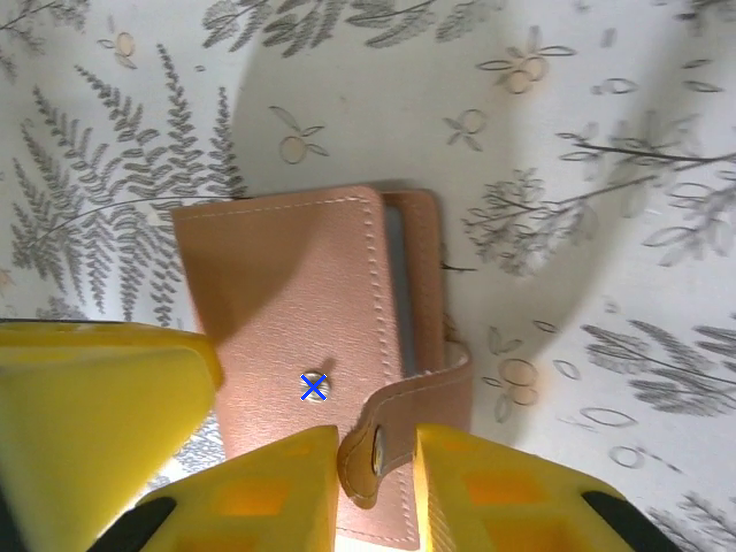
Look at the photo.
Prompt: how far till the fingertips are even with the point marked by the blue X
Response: approximately 0.030 m

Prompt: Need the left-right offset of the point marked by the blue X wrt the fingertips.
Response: 0.017 m to the left

